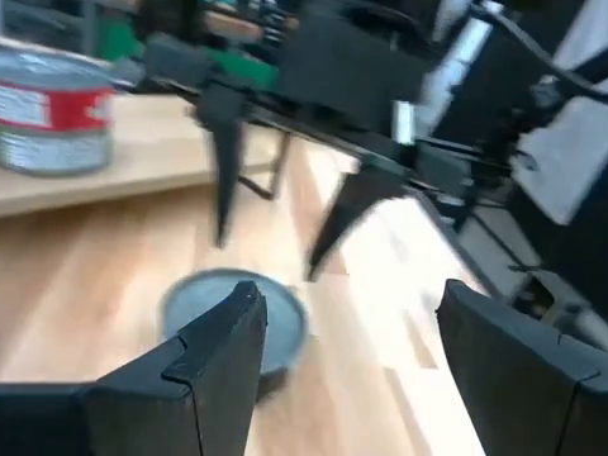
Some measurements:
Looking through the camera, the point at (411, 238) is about 458 millimetres away.
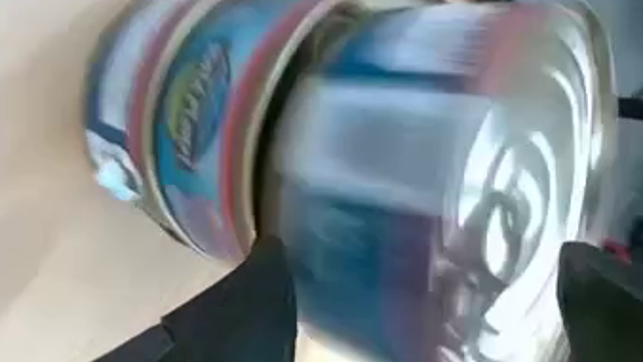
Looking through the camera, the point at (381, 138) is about 111 millimetres away.
